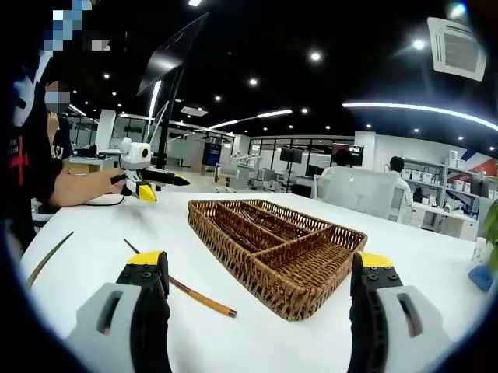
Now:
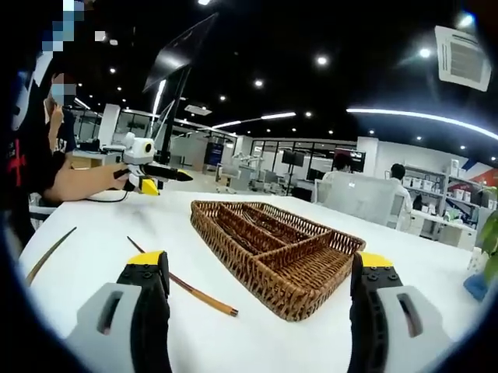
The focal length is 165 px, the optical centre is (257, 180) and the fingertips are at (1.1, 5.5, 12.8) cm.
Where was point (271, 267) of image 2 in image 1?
[270, 265]
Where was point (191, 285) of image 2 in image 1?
[187, 286]
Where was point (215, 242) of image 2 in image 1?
[212, 241]
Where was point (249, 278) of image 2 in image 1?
[247, 277]
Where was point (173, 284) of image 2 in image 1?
[171, 285]
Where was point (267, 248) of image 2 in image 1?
[266, 245]
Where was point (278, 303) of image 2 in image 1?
[278, 302]
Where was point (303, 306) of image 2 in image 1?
[304, 305]
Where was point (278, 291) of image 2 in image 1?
[277, 290]
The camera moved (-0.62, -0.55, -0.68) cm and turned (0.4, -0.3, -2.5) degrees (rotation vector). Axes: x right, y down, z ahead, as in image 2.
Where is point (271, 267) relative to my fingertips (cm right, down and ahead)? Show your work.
In image 1: (270, 265)
Lens distortion: small
With the camera's turn undone = (270, 265) rotated by (-0.4, 0.3, 2.5) degrees = (267, 267)
Disparity in x = 267 - 271 = -4 px, too small to triangulate
Depth ≈ 22.7 cm
Right of the camera ≈ 2.0 cm
Down from the camera ≈ 13.3 cm
From the fingertips = (right, down, depth) - fingertips = (2.0, 13.3, 22.7) - (1.1, 5.5, 12.8) = (0.9, 7.8, 9.9) cm
Between the fingers? no
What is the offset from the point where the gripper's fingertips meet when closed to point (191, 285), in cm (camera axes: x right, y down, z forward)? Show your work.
In image 1: (187, 286)
Lens distortion: too large to triangulate
Depth ≈ 17.2 cm
Right of the camera ≈ -8.8 cm
Down from the camera ≈ 13.8 cm
From the fingertips = (right, down, depth) - fingertips = (-8.8, 13.8, 17.2) - (1.1, 5.5, 12.8) = (-9.9, 8.3, 4.4) cm
Between the fingers? no
